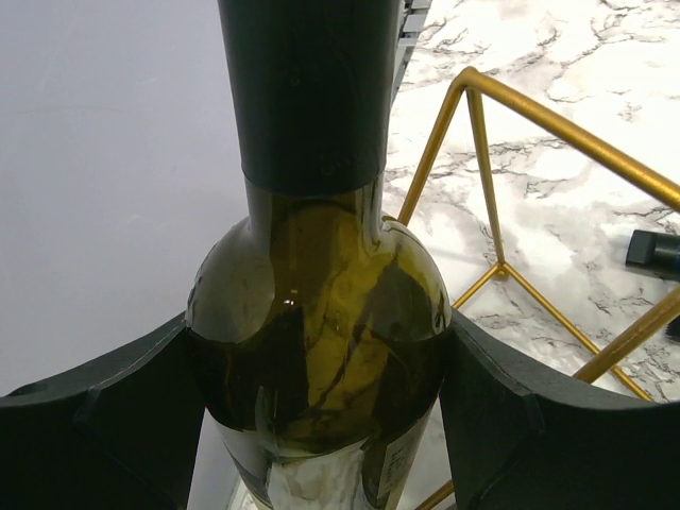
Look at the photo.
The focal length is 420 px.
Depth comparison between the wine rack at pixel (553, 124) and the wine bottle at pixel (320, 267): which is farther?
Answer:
the wine rack
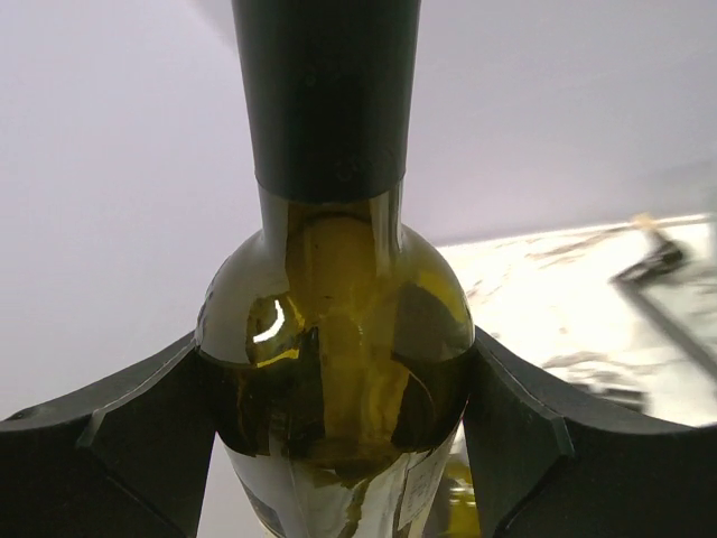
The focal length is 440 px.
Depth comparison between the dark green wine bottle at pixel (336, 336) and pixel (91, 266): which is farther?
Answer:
pixel (91, 266)
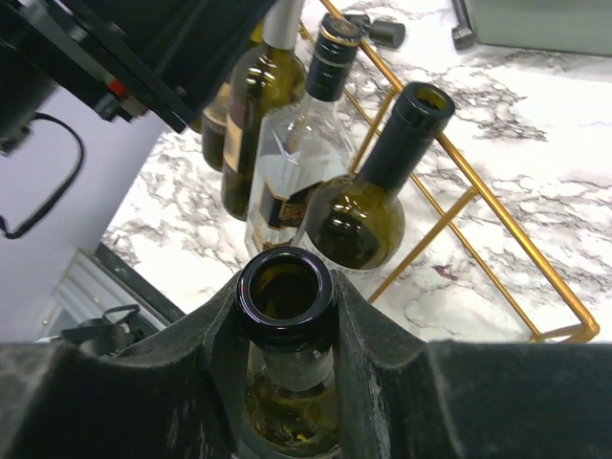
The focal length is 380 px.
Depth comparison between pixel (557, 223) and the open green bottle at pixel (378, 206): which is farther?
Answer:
pixel (557, 223)
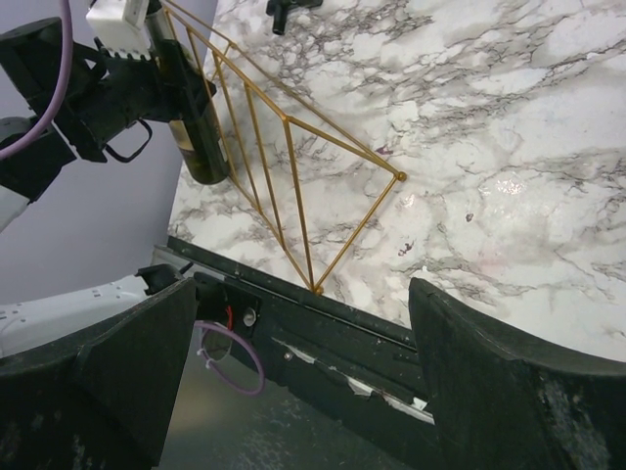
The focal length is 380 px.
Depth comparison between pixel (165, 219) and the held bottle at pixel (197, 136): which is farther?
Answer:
pixel (165, 219)
